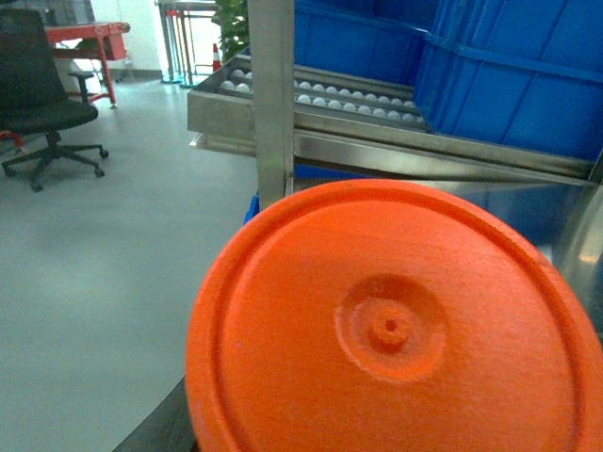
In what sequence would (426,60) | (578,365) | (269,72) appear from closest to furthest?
1. (578,365)
2. (269,72)
3. (426,60)

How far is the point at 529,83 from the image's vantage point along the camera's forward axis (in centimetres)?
69.7

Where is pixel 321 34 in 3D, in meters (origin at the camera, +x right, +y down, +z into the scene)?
(0.037, -0.571, 1.078)

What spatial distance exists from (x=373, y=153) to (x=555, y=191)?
0.333 metres

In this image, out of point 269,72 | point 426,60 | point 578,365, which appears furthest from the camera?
point 426,60

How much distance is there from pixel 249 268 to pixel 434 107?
818mm

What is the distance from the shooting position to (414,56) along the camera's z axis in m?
1.120

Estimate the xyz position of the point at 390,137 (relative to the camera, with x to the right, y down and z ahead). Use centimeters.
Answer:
(15.4, -18.2, 71.5)

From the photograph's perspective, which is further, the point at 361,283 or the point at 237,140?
the point at 237,140

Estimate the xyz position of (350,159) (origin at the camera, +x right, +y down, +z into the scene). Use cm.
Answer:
(7.6, -13.8, 69.9)

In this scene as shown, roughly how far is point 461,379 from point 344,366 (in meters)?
0.021

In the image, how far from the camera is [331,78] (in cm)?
108.0

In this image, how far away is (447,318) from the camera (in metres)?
0.074

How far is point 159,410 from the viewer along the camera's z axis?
7.7cm

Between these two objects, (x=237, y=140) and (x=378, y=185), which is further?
(x=237, y=140)

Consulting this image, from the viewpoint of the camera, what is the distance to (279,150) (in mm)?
675

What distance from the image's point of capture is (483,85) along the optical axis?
706 mm

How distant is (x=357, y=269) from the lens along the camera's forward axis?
3.06 inches

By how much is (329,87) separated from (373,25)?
0.211 m

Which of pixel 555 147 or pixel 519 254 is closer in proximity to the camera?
pixel 519 254

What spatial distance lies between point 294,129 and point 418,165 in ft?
0.787

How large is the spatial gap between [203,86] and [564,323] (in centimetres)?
78.9

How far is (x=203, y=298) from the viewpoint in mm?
76
